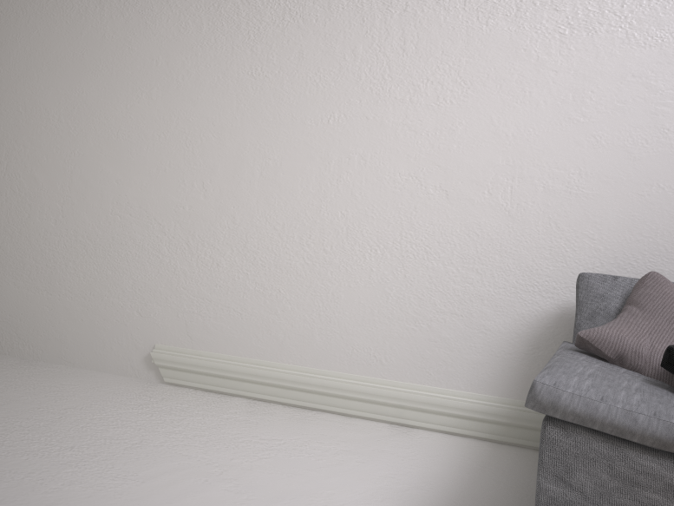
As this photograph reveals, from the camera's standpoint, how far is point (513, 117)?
10.6ft

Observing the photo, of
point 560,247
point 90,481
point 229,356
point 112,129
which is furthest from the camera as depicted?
point 112,129

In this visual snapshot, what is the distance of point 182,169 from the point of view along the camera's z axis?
12.6 feet

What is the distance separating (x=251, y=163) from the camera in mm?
3700

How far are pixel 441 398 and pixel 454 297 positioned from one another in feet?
1.45

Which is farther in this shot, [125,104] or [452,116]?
[125,104]

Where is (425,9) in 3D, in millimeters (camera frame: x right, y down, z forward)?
(391, -1075, 3364)

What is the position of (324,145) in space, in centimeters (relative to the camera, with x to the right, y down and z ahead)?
(-6, -50, 356)

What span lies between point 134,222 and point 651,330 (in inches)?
100

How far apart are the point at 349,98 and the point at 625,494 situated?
2.11m

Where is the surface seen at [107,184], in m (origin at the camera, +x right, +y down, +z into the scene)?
(-1.20, -0.36, 4.01)

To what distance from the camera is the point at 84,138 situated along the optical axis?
4.06 m

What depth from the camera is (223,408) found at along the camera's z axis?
11.5 feet

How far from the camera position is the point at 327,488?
2601mm

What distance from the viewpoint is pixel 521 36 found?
10.5ft

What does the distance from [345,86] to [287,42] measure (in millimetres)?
376

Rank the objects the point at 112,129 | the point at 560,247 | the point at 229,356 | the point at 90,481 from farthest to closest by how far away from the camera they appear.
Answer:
the point at 112,129
the point at 229,356
the point at 560,247
the point at 90,481

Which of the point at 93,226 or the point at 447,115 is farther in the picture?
the point at 93,226

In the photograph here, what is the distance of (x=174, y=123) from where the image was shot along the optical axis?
3.85 meters

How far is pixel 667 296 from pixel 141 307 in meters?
2.51

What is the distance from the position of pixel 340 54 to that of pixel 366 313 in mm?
1198

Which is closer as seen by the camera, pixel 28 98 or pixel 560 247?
pixel 560 247

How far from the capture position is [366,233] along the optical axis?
3488mm
